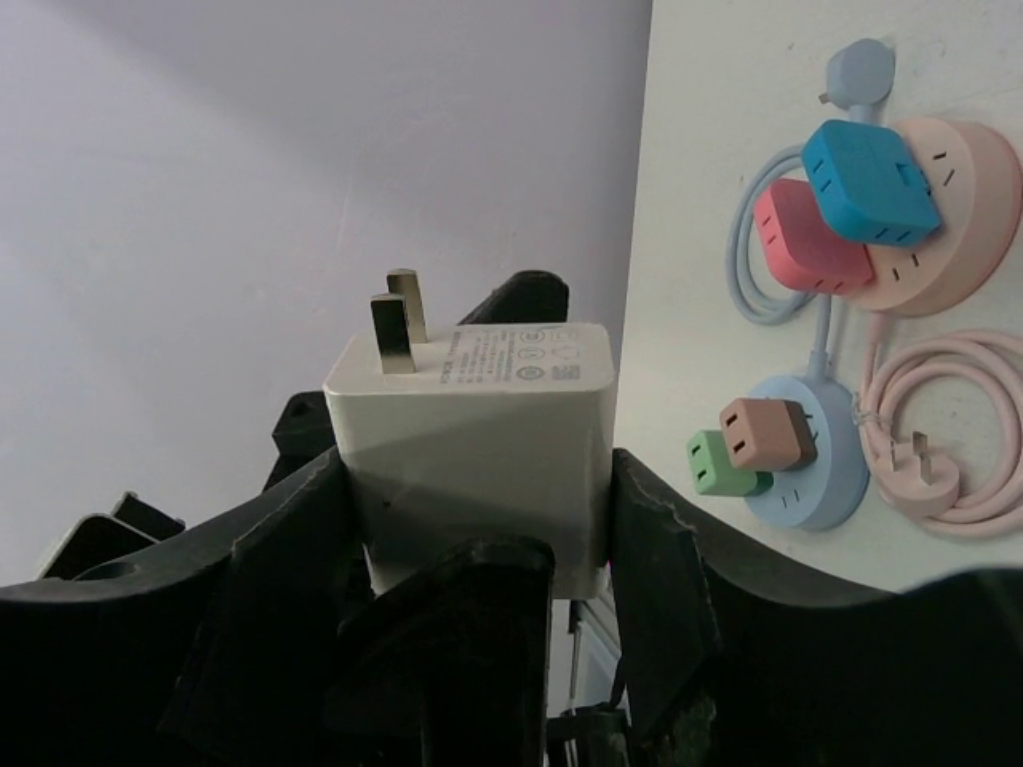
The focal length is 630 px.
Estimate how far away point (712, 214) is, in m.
0.562
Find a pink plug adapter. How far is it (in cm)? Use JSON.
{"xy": [811, 259], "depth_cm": 32.5}
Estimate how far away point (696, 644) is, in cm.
7.1
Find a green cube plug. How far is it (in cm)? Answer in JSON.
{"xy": [715, 478], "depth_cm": 40.3}
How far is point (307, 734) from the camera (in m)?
0.101
